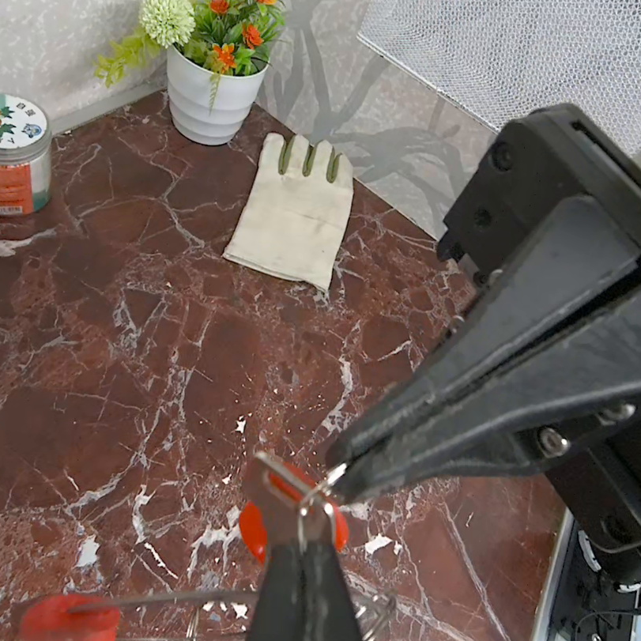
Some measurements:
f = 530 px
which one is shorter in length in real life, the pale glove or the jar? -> jar
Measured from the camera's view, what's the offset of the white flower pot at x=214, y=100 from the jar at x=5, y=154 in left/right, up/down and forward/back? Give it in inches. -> 6.8 to the right; 3.7 up; 6.1 forward
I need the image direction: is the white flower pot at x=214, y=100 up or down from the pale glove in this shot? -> up
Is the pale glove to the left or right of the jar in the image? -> right
